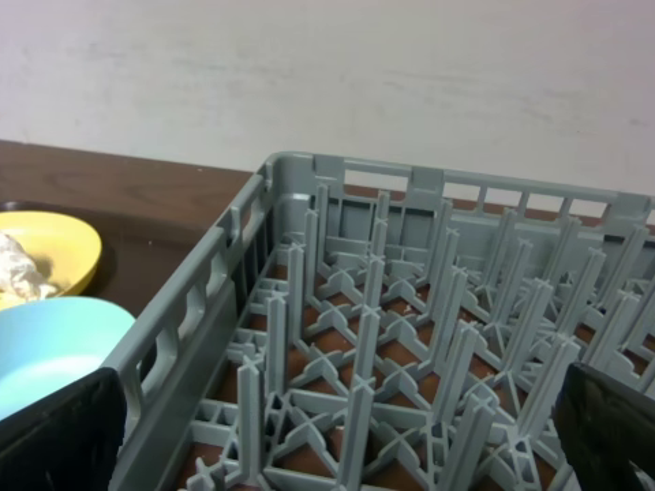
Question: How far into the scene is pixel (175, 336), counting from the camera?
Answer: 24.1 centimeters

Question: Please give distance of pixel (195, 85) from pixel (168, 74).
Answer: 3.9 centimeters

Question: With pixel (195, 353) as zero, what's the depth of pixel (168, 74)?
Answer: 32.0 centimeters

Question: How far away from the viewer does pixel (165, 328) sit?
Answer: 23.5 centimeters

